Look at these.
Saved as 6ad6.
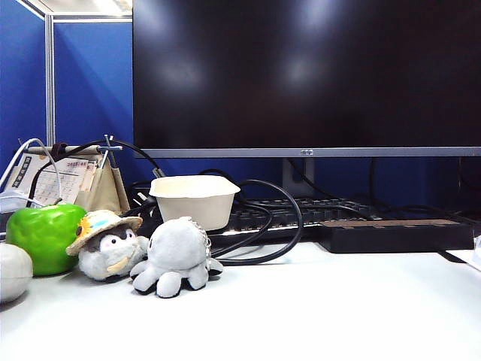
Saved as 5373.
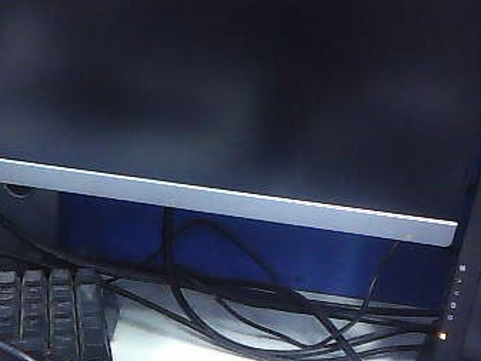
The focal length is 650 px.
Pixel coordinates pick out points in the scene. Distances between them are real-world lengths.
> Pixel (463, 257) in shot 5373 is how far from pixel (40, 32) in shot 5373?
about 11.8 inches
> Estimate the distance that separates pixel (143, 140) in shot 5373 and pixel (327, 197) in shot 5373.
about 4.8 inches
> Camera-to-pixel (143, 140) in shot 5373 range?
about 16.1 inches
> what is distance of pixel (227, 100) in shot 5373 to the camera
about 15.7 inches
